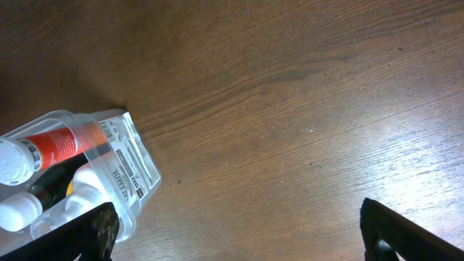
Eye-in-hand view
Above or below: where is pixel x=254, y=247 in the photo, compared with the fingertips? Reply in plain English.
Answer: In the photo, pixel x=254, y=247 is below the fingertips.
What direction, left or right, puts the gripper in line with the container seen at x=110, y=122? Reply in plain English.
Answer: For alignment with the container seen at x=110, y=122, the direction of travel is left.
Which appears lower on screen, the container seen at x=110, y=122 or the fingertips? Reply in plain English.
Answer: The fingertips are lower in the 2D image.
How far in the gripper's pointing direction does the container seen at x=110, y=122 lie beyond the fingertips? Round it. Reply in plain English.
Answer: Looking down the gripper's axis, the fingertips are behind the container seen at x=110, y=122 by 0.16 meters.
